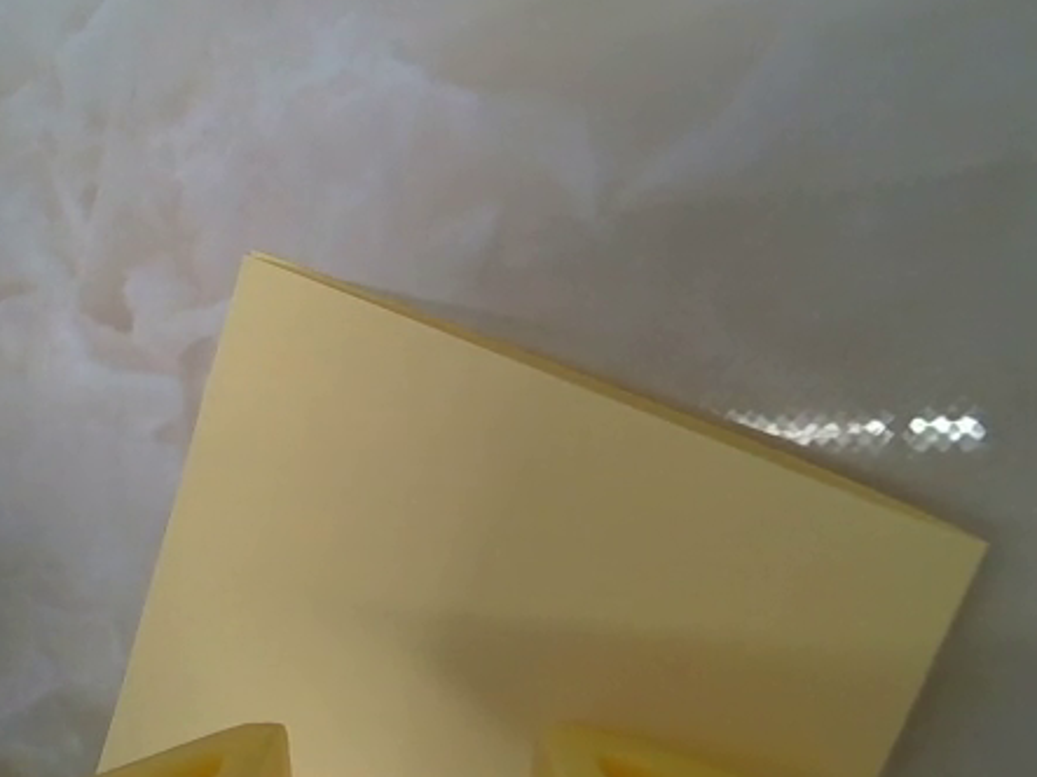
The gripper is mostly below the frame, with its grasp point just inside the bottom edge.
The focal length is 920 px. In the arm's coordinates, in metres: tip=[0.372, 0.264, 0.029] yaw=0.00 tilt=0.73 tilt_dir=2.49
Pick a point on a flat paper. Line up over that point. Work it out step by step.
Flat paper: pixel (548, 555)
Where the gripper would land: (489, 725)
Gap right in the picture ≈ 0.007 m
Gap up in the picture ≈ 0.020 m
Picture right, in the arm's axes = (cos(yaw), sin(yaw)) = (cos(0.00), sin(0.00)) = (1.000, 0.000)
Picture up, in the arm's axes = (-sin(yaw), cos(yaw)) = (0.000, 1.000)
Move = gap right · picture right + gap up · picture up = 0.007 · (1.000, 0.000) + 0.020 · (0.000, 1.000) = (0.007, 0.020) m
New position = tip + move = (0.372, 0.264) + (0.007, 0.020) = (0.379, 0.284) m
Length of the move = √(0.007² + 0.020²) = 0.021 m
Lined up already (within 0.02 m)? 0.021 ≥ 0.02, so no
